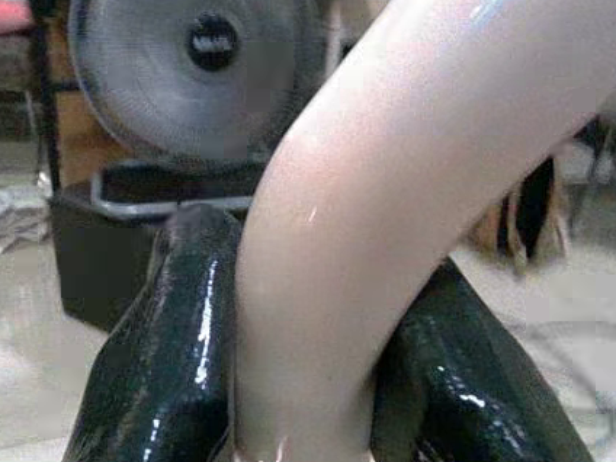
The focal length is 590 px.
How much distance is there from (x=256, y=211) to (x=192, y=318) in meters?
0.016

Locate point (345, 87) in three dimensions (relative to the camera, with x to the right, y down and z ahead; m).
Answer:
(0.004, -0.016, 0.064)

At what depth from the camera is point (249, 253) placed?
70 mm

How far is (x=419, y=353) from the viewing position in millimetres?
64

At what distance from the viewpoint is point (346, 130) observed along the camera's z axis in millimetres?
62

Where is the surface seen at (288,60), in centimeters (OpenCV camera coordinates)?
(-3.4, -29.1, 99.4)

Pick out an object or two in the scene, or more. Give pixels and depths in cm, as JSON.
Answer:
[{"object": "cream-coloured dustpan handle", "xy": [422, 134], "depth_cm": 6.0}]

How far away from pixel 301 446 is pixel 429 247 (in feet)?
0.103

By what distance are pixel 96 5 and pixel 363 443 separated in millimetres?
921

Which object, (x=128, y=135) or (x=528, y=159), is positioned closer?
(x=528, y=159)

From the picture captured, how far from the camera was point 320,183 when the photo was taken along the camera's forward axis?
0.063m

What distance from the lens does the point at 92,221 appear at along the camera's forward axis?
100.9cm

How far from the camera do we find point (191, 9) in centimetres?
89.8

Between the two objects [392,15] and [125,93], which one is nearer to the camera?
[392,15]

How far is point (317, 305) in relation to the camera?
0.066m

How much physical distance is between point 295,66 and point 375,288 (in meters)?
0.987

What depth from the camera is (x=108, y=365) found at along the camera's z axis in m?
0.060
